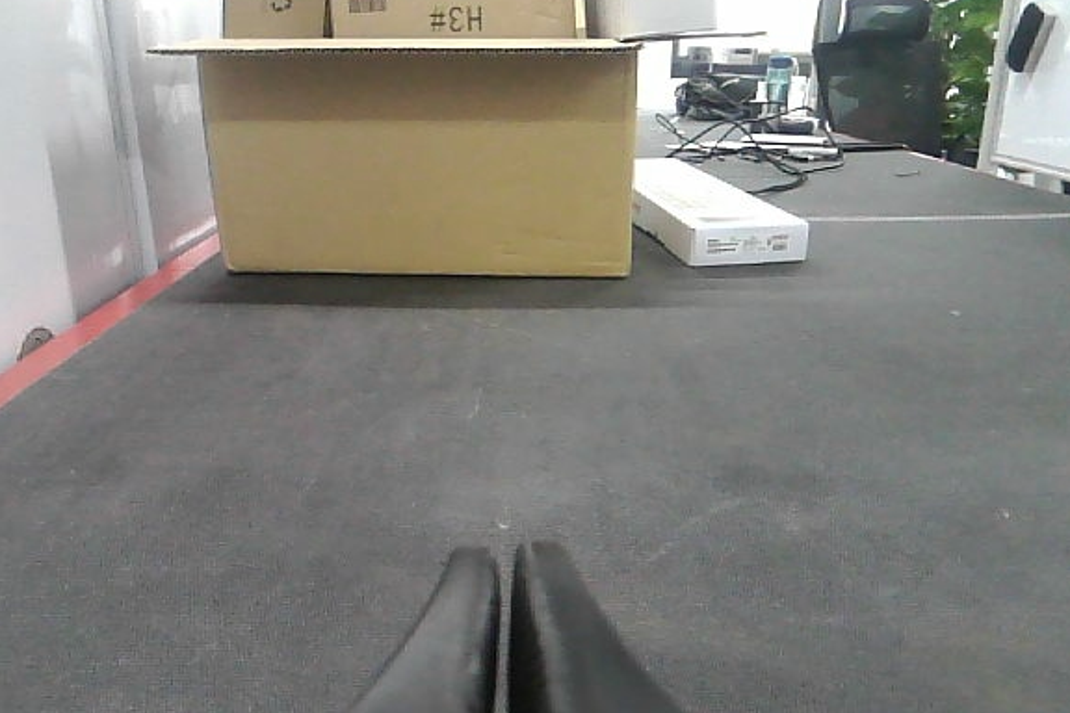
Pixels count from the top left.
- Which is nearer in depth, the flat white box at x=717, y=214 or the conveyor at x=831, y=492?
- the conveyor
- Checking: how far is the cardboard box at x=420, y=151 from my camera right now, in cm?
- 96.7 centimeters
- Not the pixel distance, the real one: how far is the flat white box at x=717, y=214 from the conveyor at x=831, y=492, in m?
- 0.635 meters
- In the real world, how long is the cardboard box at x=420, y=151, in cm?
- 41.7 centimeters
